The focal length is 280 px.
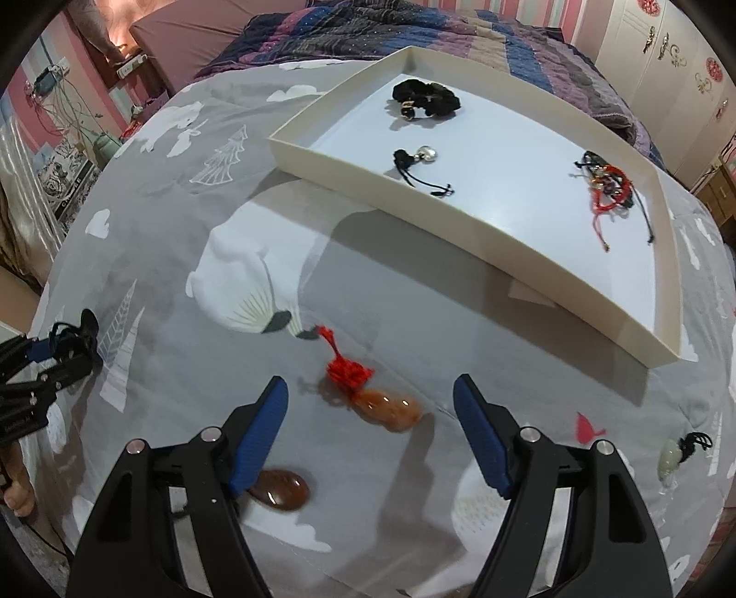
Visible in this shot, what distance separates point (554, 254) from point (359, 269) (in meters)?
0.133

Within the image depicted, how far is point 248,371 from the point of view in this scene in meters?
0.145

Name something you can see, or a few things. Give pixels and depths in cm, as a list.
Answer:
- brown oval stone (281, 495): 11.4 cm
- red knot (347, 372): 13.4 cm
- shallow white tray (465, 230): 14.7 cm

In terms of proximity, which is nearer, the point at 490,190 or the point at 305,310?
the point at 305,310

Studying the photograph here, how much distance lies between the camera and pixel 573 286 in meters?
0.128

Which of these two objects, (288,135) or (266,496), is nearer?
(266,496)

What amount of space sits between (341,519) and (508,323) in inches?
5.58

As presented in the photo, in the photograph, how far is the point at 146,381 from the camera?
0.468 feet

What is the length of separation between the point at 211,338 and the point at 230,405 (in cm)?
4.2

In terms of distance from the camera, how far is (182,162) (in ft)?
0.710

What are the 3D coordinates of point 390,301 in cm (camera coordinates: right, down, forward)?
(1.2, -0.1, 15.6)

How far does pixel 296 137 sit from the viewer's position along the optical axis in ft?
0.608

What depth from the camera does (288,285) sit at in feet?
0.530

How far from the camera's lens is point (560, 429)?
0.408 feet

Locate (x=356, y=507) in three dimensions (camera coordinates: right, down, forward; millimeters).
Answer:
(-6, 105, 117)

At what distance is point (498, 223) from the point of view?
0.564 feet

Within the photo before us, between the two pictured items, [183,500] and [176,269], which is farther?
[176,269]

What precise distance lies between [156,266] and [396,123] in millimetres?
231
